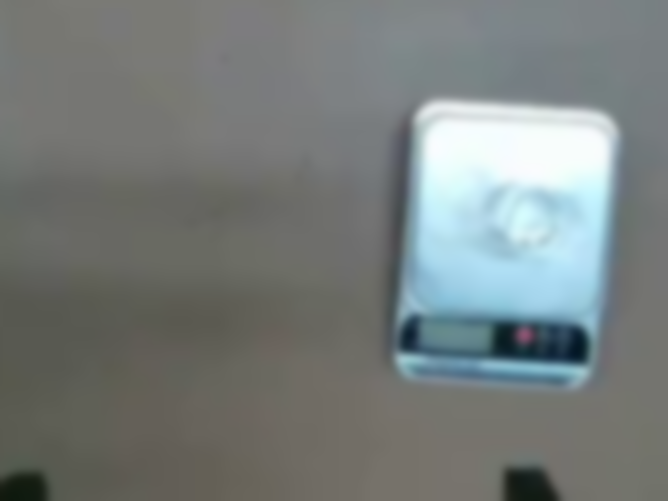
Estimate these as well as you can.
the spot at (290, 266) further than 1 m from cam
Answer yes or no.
No.
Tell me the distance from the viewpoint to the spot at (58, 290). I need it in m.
0.581 m from the camera.
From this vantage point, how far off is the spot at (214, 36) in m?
0.550 m.
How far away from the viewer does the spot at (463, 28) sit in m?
Close to 0.549 m.
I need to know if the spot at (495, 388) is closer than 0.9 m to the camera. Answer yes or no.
Yes.
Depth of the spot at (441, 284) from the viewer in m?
Around 0.549 m.
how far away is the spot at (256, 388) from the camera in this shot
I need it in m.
The spot at (256, 388) sits about 0.595 m away.
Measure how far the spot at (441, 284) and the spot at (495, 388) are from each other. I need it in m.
I get 0.103 m.
